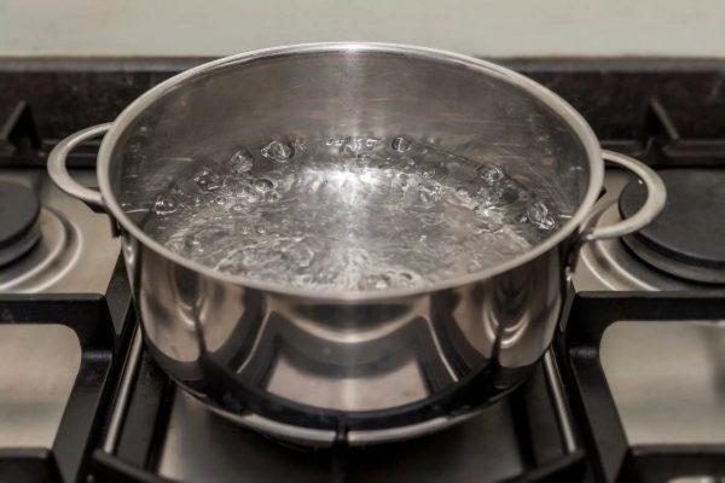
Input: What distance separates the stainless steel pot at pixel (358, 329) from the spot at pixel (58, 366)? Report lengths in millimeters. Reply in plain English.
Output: Just about 201 mm.
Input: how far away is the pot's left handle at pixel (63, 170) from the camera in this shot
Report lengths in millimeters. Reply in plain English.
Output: Looks like 610 mm.
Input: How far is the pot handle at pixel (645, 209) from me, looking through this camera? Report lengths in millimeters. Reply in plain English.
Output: Somewhere near 588 mm.
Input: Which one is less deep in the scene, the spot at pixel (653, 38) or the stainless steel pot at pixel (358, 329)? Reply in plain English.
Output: The nearer one is the stainless steel pot at pixel (358, 329).
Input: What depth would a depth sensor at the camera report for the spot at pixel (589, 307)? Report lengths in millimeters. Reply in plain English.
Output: Roughly 645 mm from the viewpoint.
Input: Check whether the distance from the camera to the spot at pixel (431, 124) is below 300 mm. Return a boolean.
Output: false
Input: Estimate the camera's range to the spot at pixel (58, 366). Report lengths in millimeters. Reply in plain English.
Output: The depth is 661 mm.
